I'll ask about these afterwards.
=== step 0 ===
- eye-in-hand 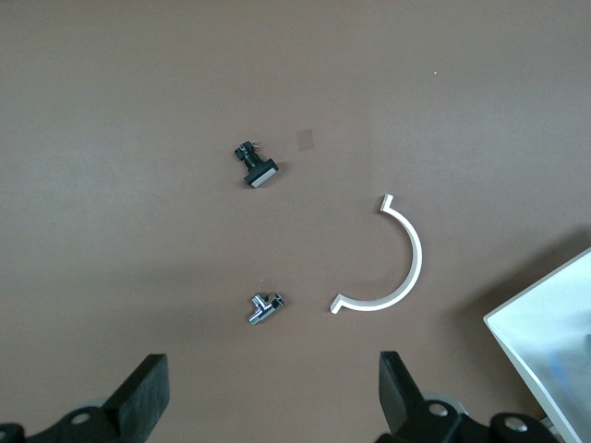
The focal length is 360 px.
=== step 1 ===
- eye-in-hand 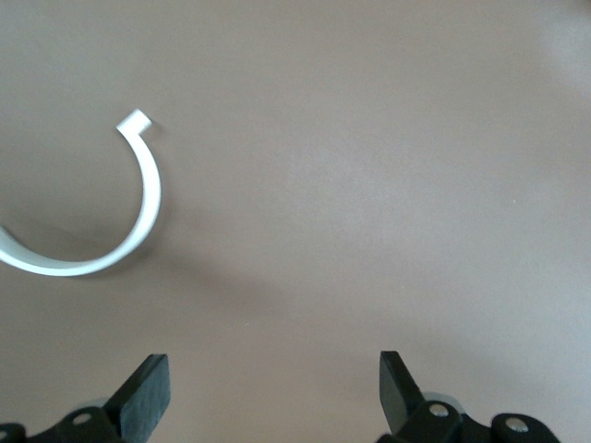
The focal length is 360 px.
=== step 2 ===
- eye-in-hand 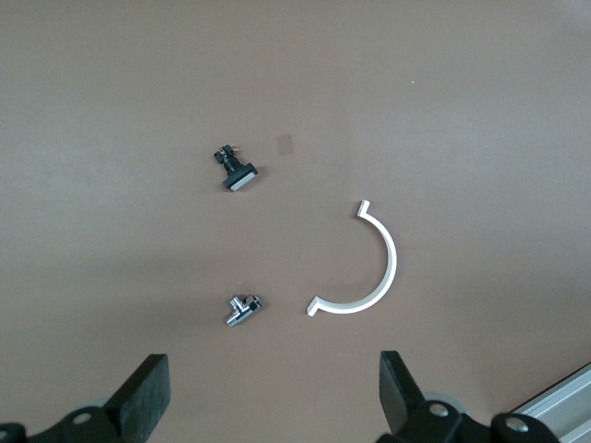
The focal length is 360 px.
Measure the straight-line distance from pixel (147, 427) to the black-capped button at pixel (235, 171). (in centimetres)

42.5

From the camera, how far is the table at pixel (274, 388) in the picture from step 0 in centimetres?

56.3

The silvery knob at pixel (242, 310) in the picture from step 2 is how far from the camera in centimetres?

54.6

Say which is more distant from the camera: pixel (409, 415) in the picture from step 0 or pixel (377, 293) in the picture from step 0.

pixel (377, 293) in the picture from step 0

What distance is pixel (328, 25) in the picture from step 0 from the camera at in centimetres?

52.3

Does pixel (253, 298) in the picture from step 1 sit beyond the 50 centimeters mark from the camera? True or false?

False

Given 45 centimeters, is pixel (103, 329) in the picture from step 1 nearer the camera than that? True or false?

True

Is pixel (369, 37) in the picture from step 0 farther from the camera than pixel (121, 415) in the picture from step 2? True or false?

True

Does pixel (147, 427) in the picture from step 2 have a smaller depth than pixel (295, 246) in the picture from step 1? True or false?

True

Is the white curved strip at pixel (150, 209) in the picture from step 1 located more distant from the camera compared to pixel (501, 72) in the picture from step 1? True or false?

False

